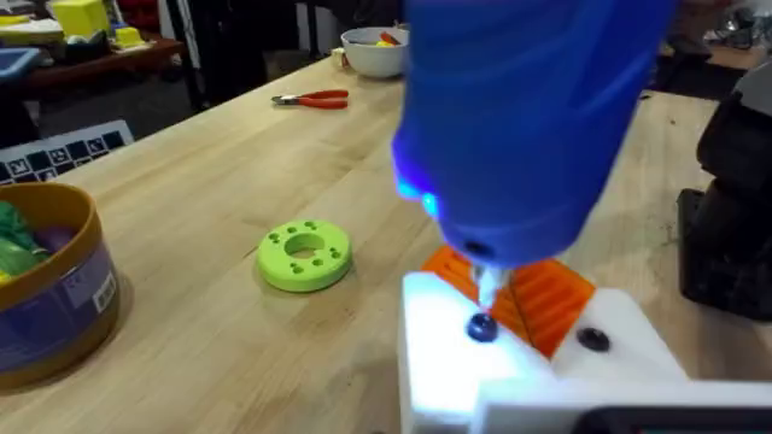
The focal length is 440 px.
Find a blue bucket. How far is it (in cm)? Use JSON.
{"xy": [48, 301], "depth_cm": 29.1}
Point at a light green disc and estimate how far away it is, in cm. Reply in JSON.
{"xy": [304, 254], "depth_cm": 43.4}
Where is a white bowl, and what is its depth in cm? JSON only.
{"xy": [372, 51], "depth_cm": 80.9}
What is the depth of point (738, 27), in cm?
159.4
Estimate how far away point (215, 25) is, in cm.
228.7
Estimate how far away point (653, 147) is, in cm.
64.4
